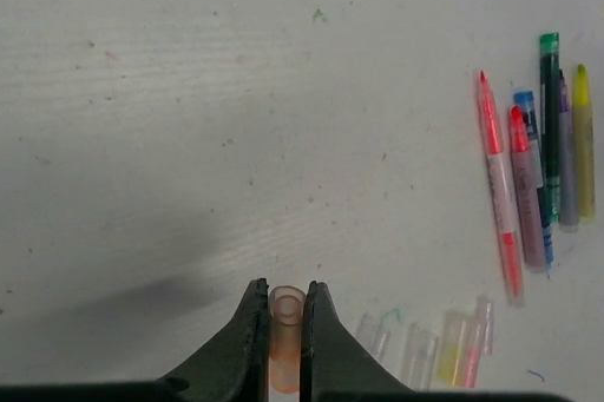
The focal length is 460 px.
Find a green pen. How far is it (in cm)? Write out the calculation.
Position in the image: (551, 40)
Endpoints: (550, 33), (550, 219)
Size in the image = 219 - 33 = 186 px
True size ≈ 11.1 cm
Distance from the camera = focal length × true size / size in the image = 460 × 11.1 / 186 = 27.5 cm
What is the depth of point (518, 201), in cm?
27.6
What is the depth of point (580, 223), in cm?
32.0
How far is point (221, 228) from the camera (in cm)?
17.9
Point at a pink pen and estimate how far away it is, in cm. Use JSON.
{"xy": [500, 185], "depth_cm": 25.8}
